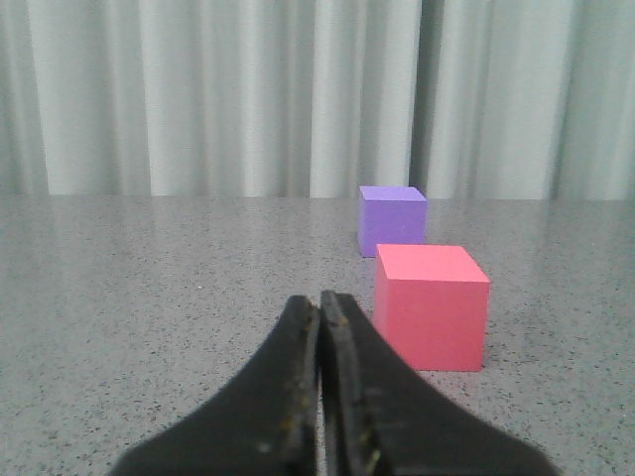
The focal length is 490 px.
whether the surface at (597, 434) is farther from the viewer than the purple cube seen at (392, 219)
Nope.
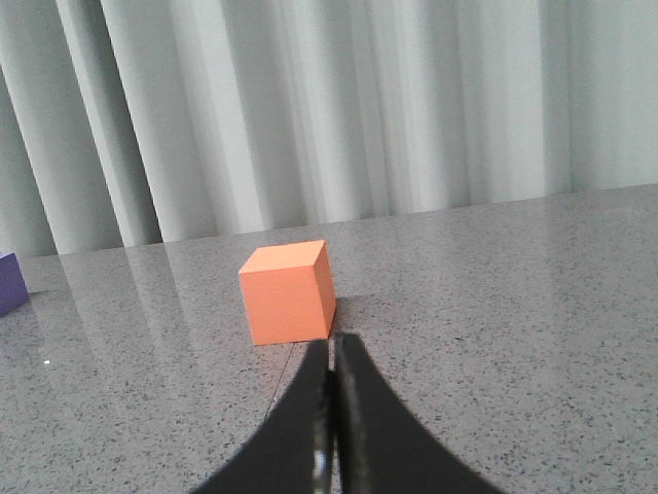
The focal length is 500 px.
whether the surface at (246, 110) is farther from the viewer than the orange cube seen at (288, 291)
Yep.
